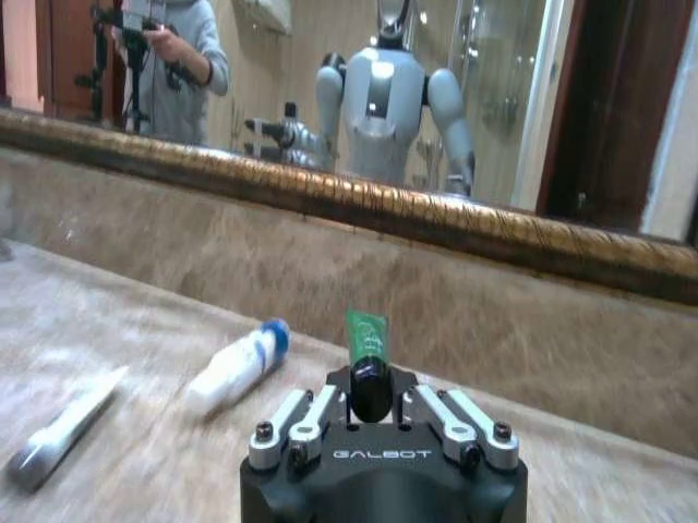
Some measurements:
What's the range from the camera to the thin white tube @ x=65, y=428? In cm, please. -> 27.2
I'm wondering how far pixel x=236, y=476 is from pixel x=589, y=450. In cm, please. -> 36.8
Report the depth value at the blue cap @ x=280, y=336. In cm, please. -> 42.6
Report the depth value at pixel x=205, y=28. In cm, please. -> 163.3
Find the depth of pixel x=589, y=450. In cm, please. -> 38.7
